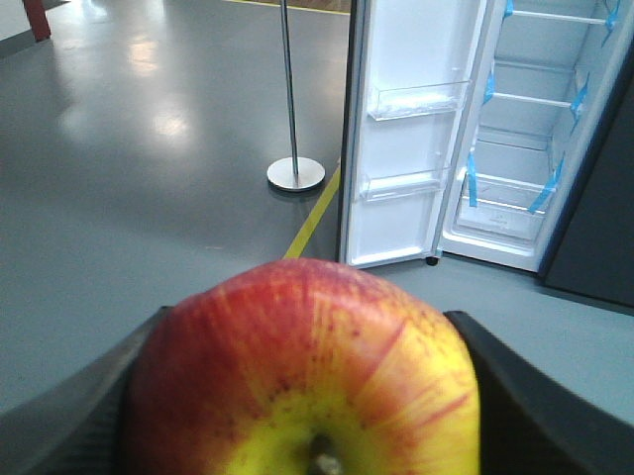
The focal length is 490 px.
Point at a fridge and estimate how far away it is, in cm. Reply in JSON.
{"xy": [476, 98], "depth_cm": 144.9}
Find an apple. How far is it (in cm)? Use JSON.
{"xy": [304, 366], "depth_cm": 8.3}
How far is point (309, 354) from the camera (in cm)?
8.4
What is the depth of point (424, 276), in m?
1.798
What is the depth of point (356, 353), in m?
0.085
